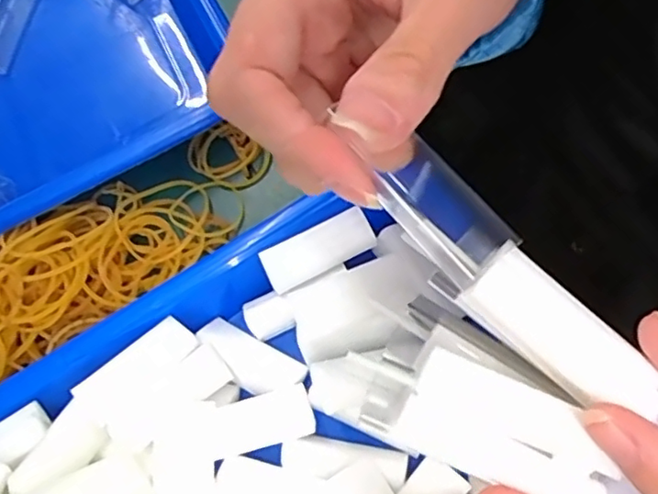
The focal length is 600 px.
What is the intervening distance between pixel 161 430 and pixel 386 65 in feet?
0.535

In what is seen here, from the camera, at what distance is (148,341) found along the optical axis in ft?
0.758

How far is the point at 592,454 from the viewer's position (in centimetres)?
12.7

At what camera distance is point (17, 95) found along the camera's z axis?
1.019 feet

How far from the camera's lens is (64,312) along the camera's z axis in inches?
9.98

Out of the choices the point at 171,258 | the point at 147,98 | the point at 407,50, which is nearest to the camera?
the point at 407,50

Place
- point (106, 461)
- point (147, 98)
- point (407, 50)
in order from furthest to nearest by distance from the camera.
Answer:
point (147, 98), point (106, 461), point (407, 50)

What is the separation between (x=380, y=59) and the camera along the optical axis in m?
0.138

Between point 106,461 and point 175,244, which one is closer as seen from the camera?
point 106,461

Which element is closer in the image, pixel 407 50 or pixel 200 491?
pixel 407 50

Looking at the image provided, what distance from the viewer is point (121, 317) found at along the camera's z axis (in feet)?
0.773

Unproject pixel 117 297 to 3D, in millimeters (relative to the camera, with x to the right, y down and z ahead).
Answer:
(-91, 22, 257)

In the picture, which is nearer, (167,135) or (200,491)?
(200,491)

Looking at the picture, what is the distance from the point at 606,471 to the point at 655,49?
129 millimetres

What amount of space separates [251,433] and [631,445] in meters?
0.138

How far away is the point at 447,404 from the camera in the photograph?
13.3 cm

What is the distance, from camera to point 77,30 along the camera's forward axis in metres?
0.327

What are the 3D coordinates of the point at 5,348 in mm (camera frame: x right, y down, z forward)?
(-134, 42, 247)

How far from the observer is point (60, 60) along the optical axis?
320mm

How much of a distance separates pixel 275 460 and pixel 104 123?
185mm

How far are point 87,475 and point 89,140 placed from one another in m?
0.162

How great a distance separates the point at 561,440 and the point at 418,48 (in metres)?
0.092

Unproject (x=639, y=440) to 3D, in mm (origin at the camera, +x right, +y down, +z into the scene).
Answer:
(59, 37, 115)
